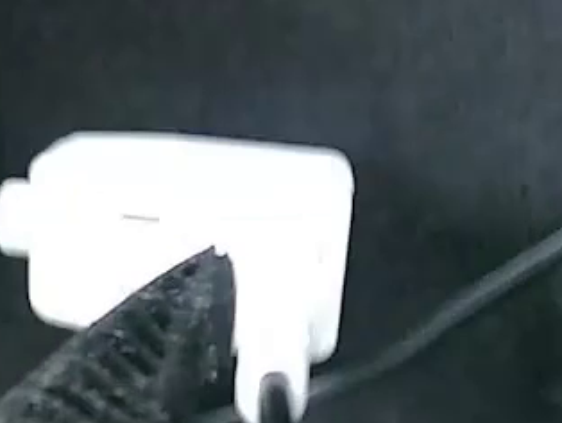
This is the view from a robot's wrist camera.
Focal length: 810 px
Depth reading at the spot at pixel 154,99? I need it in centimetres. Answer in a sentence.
Its depth is about 13.3 cm.
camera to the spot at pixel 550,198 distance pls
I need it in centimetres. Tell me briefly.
Close to 12.9 cm.
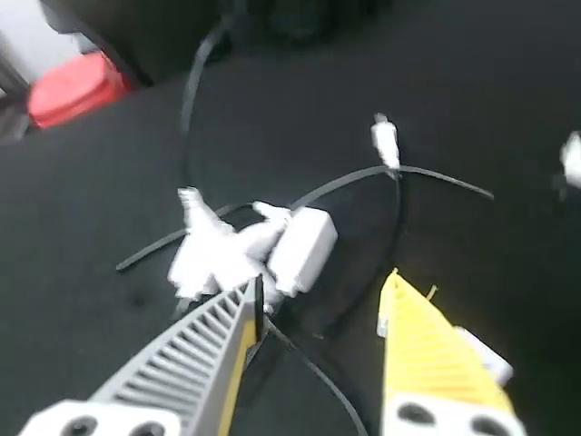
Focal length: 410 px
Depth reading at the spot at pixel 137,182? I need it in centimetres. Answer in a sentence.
Its depth is about 37.7 cm.
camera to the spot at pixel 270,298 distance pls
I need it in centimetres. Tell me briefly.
Close to 25.8 cm.
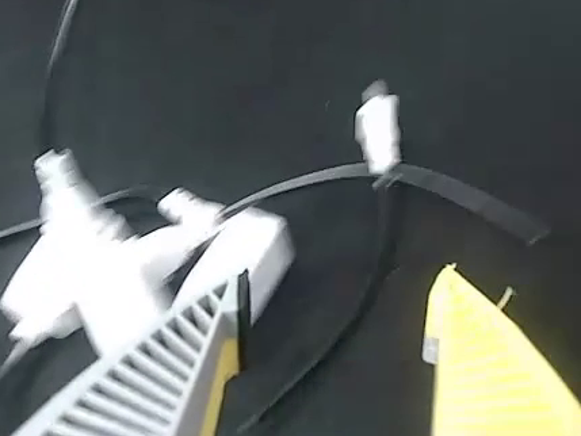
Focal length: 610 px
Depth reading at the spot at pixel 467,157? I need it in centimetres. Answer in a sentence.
Its depth is about 29.7 cm.
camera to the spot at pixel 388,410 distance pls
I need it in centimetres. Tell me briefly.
Close to 22.9 cm.
